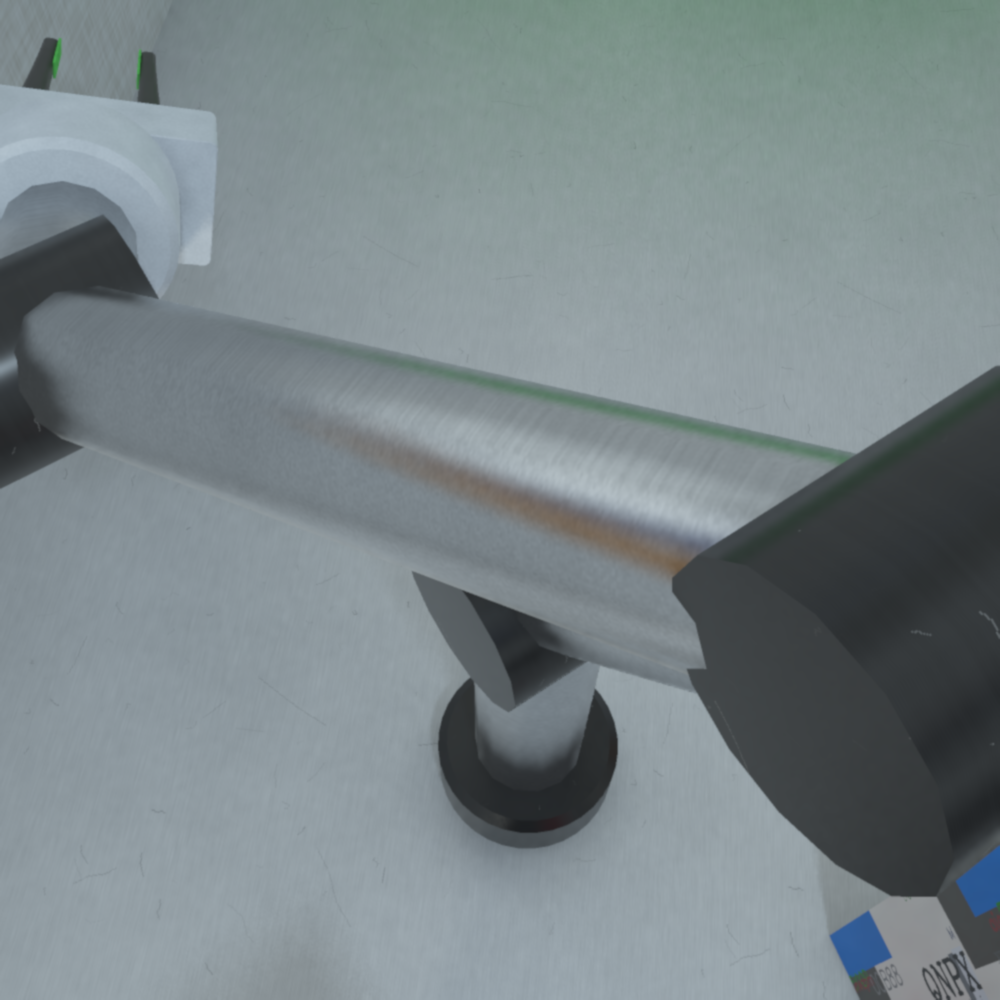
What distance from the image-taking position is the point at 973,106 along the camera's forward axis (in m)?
0.73

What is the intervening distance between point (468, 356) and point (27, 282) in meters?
0.33

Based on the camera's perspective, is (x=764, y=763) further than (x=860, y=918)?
No

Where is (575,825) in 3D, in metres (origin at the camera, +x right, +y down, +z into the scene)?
(0.032, 0.137, 0.474)

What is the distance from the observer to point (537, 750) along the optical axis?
42.1 cm

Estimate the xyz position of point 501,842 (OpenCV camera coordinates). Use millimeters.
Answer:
(1, 147, 483)

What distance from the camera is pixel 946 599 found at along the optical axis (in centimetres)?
14.8

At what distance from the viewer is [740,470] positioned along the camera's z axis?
0.599 ft

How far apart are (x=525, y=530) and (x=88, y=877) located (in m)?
0.37

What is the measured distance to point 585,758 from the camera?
475 millimetres

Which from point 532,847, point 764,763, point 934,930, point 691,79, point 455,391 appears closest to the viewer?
point 764,763

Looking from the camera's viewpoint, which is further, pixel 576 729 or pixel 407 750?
pixel 407 750

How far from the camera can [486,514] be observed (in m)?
0.21

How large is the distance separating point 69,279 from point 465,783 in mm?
260

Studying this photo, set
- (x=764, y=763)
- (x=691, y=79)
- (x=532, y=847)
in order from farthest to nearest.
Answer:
(x=691, y=79) > (x=532, y=847) > (x=764, y=763)

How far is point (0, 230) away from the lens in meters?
0.36

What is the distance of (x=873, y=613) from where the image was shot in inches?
5.76

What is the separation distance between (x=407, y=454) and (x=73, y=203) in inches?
8.12

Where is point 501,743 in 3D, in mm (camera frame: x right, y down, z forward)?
(1, 92, 426)

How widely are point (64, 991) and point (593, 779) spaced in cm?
23.2

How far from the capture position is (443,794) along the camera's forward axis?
501 mm

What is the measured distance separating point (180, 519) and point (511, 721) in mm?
247

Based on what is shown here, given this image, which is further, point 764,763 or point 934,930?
point 934,930
